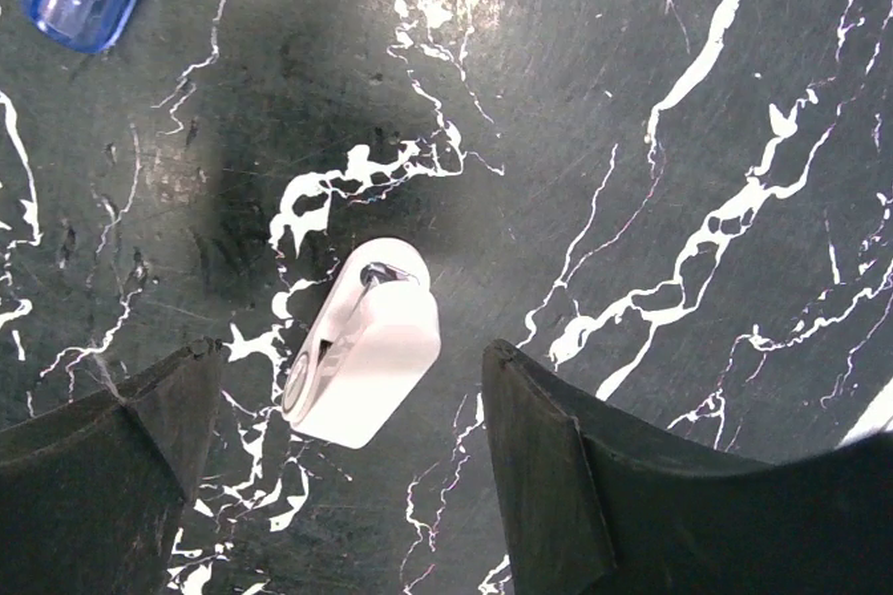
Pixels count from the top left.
the white stapler horizontal offset from tool tip = 6 millimeters right
